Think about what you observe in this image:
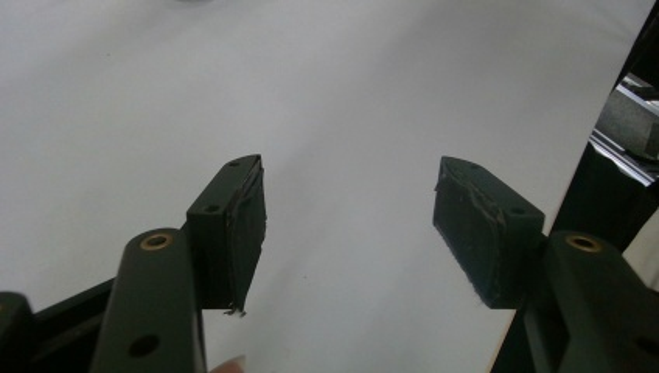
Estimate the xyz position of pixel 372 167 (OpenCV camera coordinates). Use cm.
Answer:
(2.7, -1.2, 20.7)

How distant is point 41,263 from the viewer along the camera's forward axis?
0.490 ft

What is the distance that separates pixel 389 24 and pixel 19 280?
276 mm

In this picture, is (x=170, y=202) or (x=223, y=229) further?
(x=170, y=202)

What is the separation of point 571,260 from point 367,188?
13.6 cm

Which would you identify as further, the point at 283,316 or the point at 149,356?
the point at 283,316

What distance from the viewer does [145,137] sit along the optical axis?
184mm

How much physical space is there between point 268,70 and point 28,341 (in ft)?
0.636

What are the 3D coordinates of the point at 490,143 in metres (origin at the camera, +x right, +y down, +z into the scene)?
(0.115, -0.030, 0.236)

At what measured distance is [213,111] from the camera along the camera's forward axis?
0.200 metres

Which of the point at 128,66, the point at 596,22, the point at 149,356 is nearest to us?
the point at 149,356

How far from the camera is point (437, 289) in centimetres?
18.4

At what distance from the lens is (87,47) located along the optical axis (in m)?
0.199

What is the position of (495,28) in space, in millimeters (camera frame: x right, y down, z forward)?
(146, -137, 292)

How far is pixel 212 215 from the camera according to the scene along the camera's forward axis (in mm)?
75

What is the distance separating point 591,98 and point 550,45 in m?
0.060

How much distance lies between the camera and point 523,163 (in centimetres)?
23.6

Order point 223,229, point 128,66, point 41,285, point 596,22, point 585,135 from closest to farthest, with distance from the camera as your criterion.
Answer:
point 223,229 < point 41,285 < point 128,66 < point 585,135 < point 596,22

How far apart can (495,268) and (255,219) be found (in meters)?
0.064

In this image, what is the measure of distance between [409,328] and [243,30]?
0.214 metres

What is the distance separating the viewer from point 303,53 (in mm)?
233

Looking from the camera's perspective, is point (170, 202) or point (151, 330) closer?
point (151, 330)

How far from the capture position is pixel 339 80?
230 millimetres
